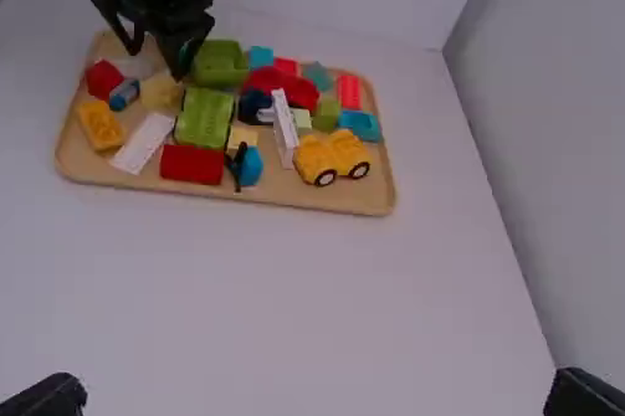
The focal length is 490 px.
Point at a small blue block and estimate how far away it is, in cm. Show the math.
Position in the image: (360, 122)
Endpoints: (340, 120), (380, 130)
Span in pixels = sqrt((380 - 340)^2 + (130 - 120)^2) = 41 px
Actual span ≈ 5.4 cm
Distance = focal length * actual span / span in pixels = 490 * 5.4 / 41 = 64.5 cm
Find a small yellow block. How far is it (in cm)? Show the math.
Position in the image: (104, 133)
Endpoints: (84, 132), (114, 117)
Span in pixels = sqrt((114 - 84)^2 + (132 - 117)^2) = 34 px
Actual span ≈ 3.5 cm
Distance = focal length * actual span / span in pixels = 490 * 3.5 / 34 = 50.4 cm
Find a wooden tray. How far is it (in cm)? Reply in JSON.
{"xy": [369, 195], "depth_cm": 58.4}
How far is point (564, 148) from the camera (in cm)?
56.8
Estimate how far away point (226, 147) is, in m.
0.550
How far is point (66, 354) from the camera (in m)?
0.389
